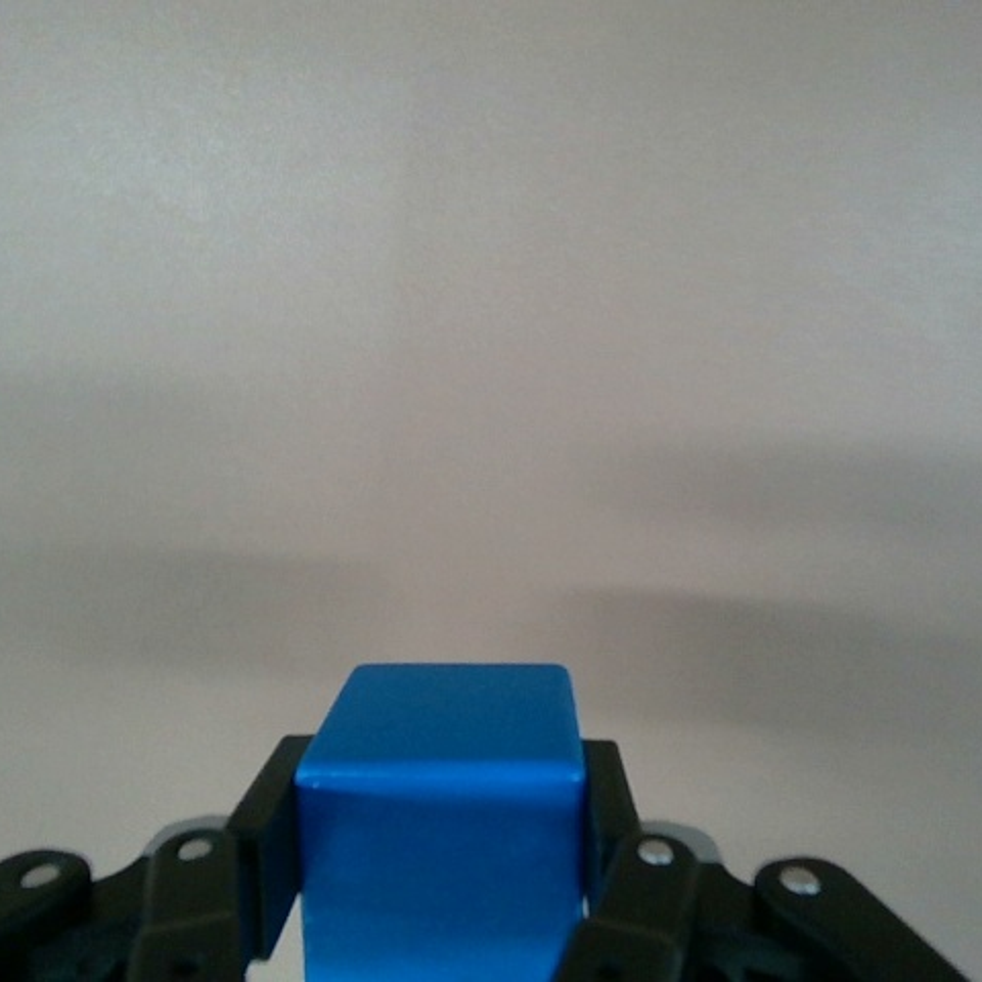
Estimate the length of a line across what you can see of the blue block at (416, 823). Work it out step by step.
True size: about 4.7 cm
Edges: (297, 823), (584, 823)
Size in the image = 584 - 297 = 287 px
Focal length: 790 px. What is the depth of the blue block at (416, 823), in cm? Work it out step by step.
Distance = focal length * true size / size in the image = 790 * 4.7 / 287 = 12.9 cm
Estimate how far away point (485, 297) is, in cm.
30.9
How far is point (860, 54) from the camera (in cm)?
28.1
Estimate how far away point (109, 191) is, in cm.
30.9
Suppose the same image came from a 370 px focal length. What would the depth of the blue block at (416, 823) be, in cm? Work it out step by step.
Distance = focal length * true size / size in the image = 370 * 4.7 / 287 = 6.1 cm
